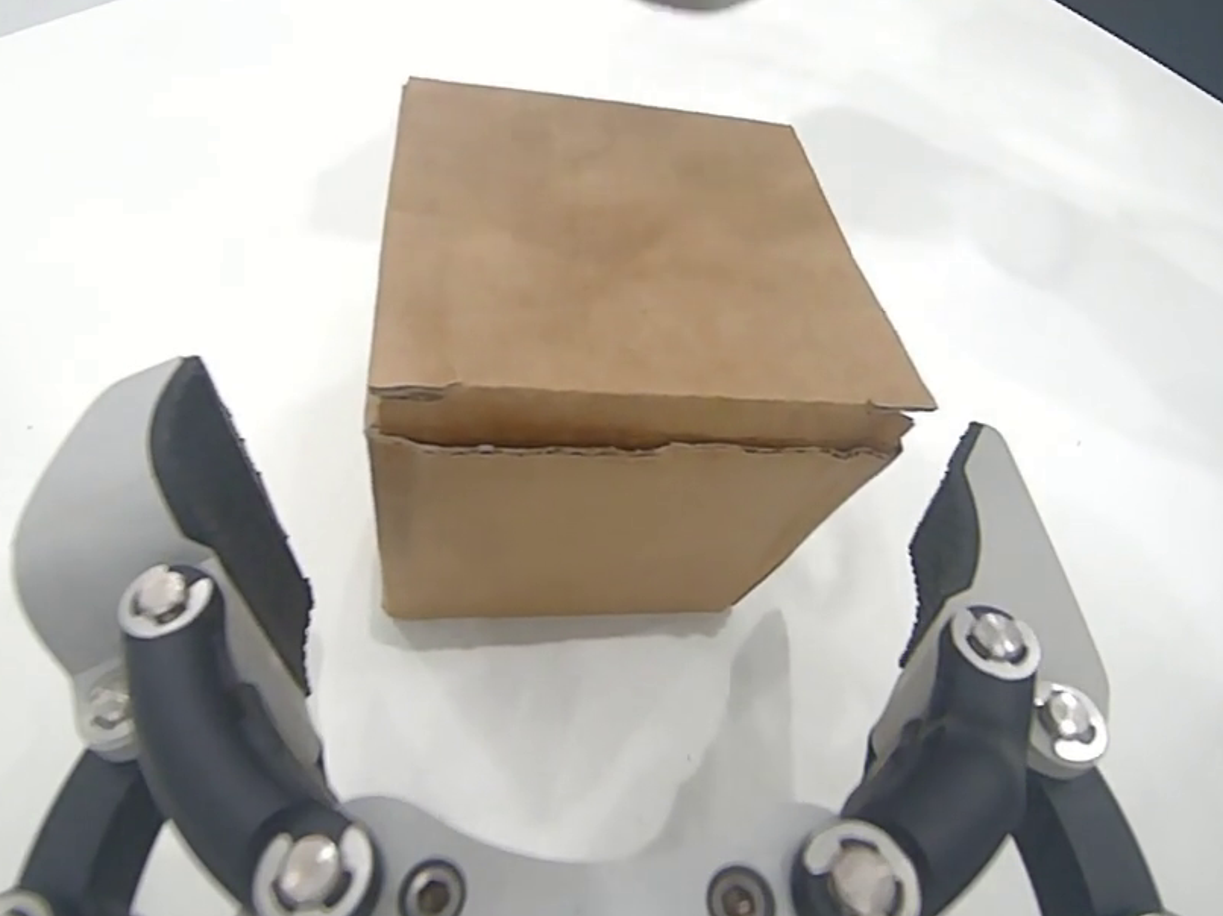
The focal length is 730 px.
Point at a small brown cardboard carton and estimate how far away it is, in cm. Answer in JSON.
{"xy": [639, 364], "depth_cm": 11.0}
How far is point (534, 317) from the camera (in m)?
0.113
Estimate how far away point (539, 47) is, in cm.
30.0
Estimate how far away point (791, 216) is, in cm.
14.2
